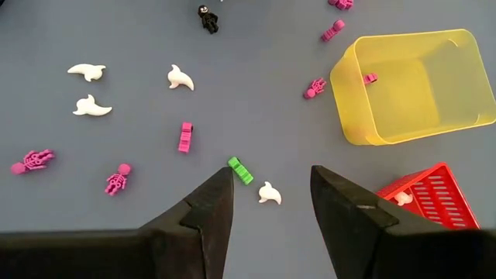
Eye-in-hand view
If grasping right here misses the small pink trinket near (118, 179), should the retry be further to the right or left in the camera view?
1. right 2. left

2

Turning the camera which way, right or left, would succeed in moving the small pink trinket near (118, 179) toward the centre of the frame?
1. left 2. right

1

